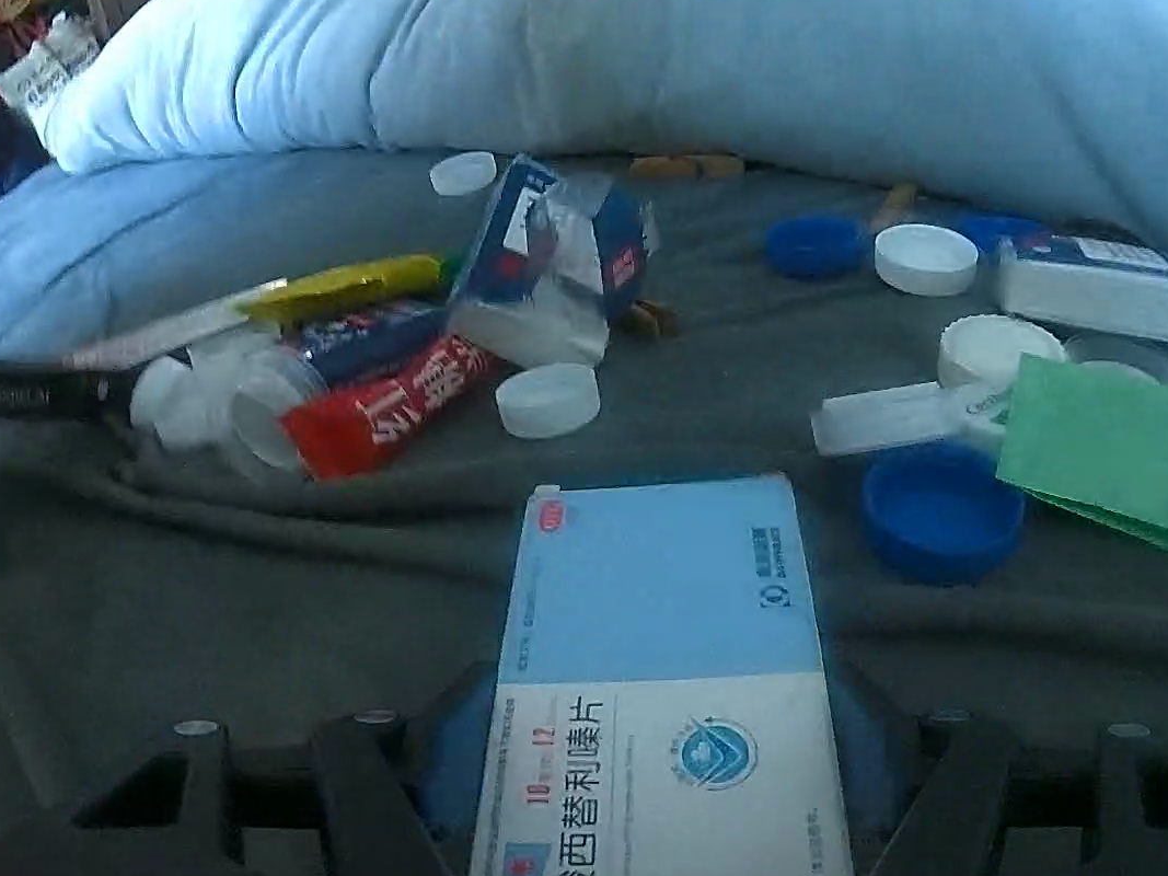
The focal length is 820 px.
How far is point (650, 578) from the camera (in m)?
0.129
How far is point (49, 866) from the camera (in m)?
0.050
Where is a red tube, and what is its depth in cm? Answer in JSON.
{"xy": [393, 412], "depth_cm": 25.1}
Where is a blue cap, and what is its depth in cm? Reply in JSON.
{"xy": [940, 510], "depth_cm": 19.3}
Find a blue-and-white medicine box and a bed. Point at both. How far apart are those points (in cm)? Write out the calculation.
Blue-and-white medicine box: pixel (661, 686), depth ≈ 11.3 cm
Bed: pixel (108, 620), depth ≈ 20.4 cm
Gap across the image ≈ 16.9 cm
Depth gap = 20.4 - 11.3 = 9.1 cm
Straight-line distance = √(gap across the image² + depth gap²) = √(16.9² + 9.1²) = 19.2 cm
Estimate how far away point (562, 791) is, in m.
0.101
